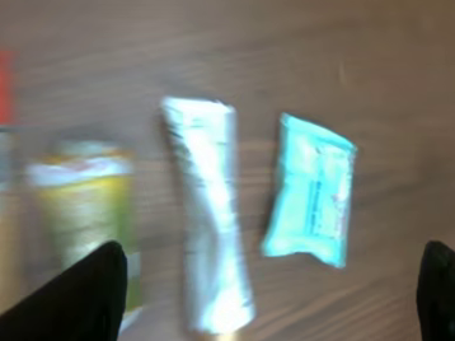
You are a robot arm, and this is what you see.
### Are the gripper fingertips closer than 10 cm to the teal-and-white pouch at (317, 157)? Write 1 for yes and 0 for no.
0

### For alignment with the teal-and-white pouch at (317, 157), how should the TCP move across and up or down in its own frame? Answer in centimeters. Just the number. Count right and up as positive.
5.0, -13.7

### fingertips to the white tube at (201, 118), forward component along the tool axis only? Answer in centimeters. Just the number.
24.6

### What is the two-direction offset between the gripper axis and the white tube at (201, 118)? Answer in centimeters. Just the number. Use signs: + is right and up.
-5.5, -8.4

